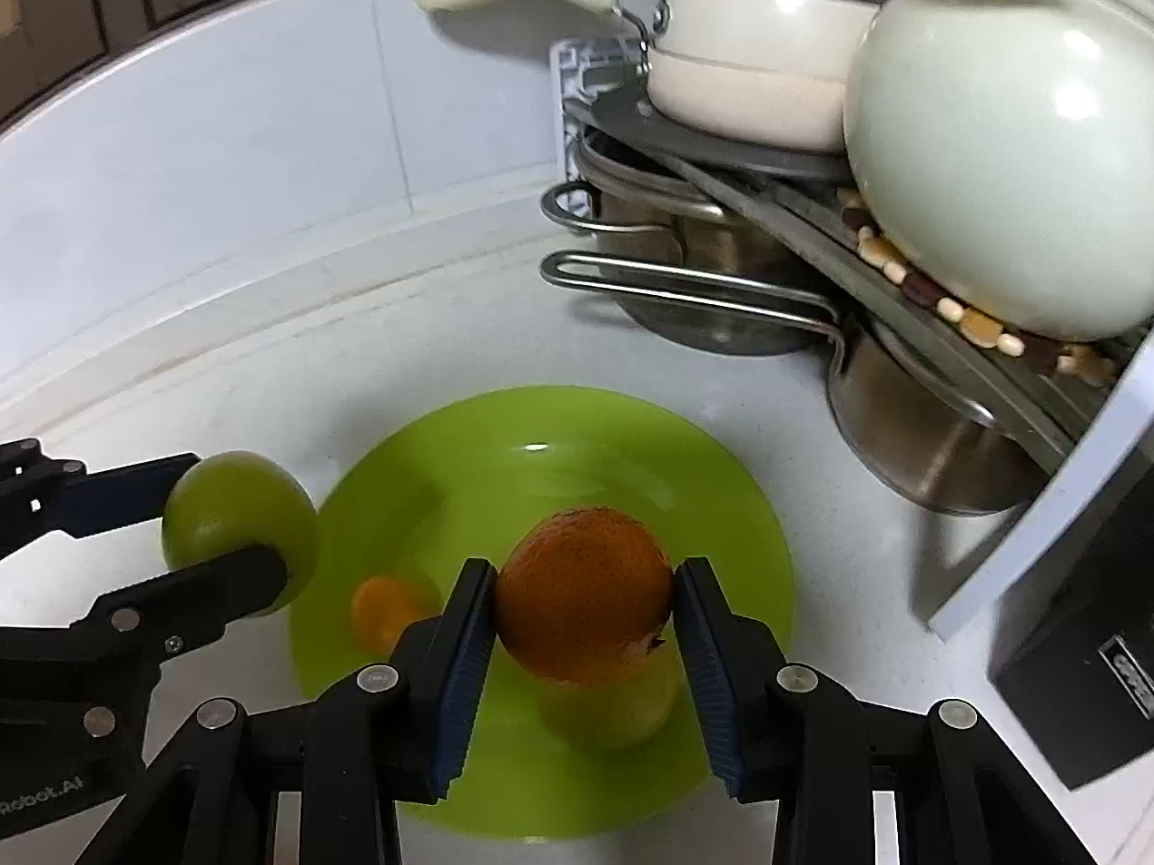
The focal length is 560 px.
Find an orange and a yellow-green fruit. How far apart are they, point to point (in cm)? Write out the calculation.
Orange: at (585, 590), depth ≈ 10.3 cm
Yellow-green fruit: at (237, 500), depth ≈ 12.7 cm
Offset across the image ≈ 9.3 cm
Depth offset = 12.7 − 10.3 = 2.4 cm
Straight-line distance = √(offset across the image² + depth offset²) = √(9.3² + 2.4²) = 9.6 cm
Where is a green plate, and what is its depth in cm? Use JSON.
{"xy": [478, 471], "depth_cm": 28.3}
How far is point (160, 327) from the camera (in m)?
0.348
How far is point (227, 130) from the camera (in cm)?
29.4
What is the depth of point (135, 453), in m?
0.307
